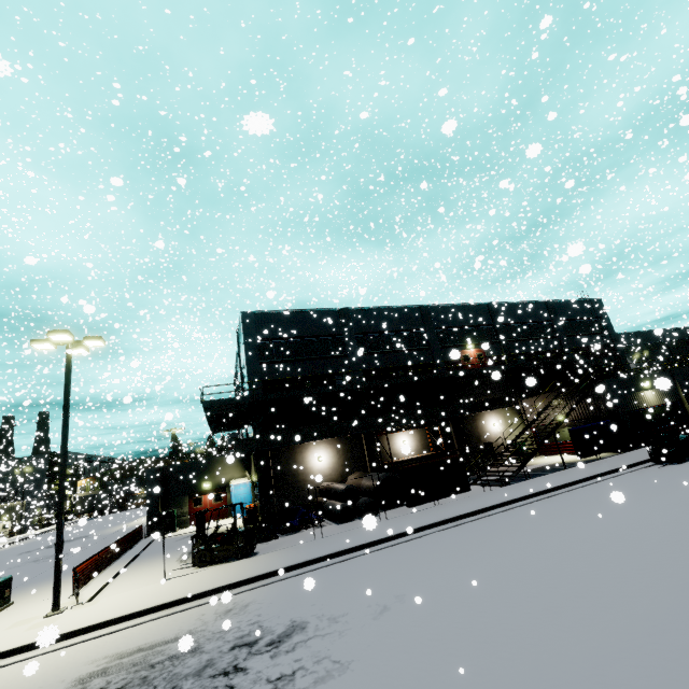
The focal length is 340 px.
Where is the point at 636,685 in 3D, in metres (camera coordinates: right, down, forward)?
(4.04, 4.71, 4.76)

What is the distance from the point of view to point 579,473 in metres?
18.9

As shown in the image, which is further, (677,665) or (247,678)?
(247,678)

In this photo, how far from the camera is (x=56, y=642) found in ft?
32.2

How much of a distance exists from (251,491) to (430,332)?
21.1 metres

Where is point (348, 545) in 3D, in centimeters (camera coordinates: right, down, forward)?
(15, 774, 1327)

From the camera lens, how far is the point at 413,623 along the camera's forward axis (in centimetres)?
740

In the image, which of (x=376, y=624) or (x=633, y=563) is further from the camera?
(x=633, y=563)

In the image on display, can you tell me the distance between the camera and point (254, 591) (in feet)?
36.5

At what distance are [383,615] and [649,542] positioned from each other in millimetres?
7428

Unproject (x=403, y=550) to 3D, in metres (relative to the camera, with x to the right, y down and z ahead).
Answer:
(2.11, 7.40, 12.37)

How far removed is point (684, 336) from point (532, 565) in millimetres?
90671

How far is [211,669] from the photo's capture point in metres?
7.15

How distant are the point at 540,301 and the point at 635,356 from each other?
4317 cm

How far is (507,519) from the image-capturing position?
13758 millimetres

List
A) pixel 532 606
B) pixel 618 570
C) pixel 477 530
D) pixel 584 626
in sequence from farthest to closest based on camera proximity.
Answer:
pixel 477 530
pixel 618 570
pixel 532 606
pixel 584 626

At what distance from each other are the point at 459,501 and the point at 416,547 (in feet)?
20.0

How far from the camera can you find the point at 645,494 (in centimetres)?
1357

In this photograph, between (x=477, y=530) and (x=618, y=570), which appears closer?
(x=618, y=570)

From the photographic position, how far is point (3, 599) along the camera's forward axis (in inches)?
538

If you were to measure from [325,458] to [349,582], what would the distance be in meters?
14.8

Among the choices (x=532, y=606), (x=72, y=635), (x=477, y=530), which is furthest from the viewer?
(x=477, y=530)

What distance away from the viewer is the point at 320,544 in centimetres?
1432
